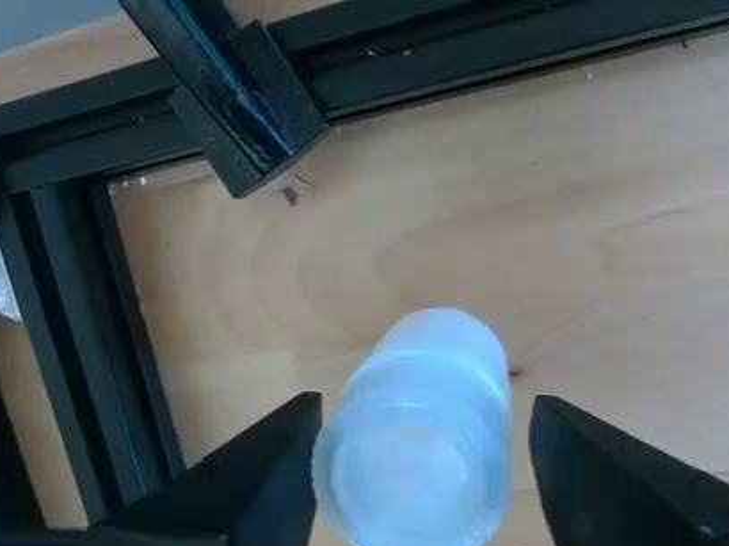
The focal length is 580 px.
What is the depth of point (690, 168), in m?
0.127
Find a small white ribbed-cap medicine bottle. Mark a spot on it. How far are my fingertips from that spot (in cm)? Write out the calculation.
Where the fingertips would meet: at (430, 426), depth ≈ 11.0 cm
Small white ribbed-cap medicine bottle: at (413, 441), depth ≈ 9.0 cm
Forward = object depth - fingertip depth = 9.0 - 11.0 = -2.0 cm
Right of the fingertips ≈ -0.4 cm
Down from the fingertips ≈ -0.1 cm
Straight-line distance = √(forward² + right² + down²) = √((-2.0)² + (-0.4)² + (-0.1)²) = 2.0 cm
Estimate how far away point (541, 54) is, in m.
0.115
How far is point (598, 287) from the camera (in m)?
0.137
